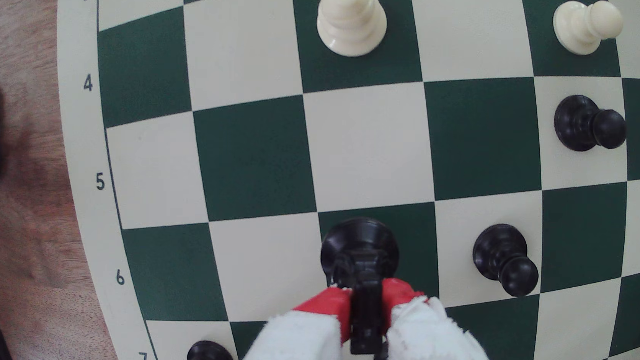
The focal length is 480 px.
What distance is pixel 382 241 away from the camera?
0.125 meters

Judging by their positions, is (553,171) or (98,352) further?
(98,352)

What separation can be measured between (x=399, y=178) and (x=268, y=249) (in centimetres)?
4.7

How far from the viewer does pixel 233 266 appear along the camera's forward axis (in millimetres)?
153

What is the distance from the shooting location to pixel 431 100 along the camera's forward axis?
13.7 cm

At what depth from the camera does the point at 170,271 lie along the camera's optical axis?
156 millimetres

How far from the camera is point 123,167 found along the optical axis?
5.98 inches

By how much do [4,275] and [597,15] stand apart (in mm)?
257

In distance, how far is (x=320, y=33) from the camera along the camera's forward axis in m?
0.135

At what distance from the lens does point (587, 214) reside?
136mm

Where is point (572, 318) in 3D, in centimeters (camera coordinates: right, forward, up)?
(9.1, 14.3, -5.0)

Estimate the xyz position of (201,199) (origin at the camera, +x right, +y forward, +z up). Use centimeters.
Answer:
(-3.9, 15.0, -0.6)

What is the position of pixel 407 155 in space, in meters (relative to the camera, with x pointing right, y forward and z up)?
(0.026, 0.141, 0.008)

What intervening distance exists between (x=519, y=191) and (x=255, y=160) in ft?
0.274

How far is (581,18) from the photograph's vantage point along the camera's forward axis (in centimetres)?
11.3

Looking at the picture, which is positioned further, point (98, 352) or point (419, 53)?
point (98, 352)

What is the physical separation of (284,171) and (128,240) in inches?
2.51

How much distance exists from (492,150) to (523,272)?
0.041 meters

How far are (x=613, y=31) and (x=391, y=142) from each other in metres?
0.078

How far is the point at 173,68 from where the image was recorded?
0.144m
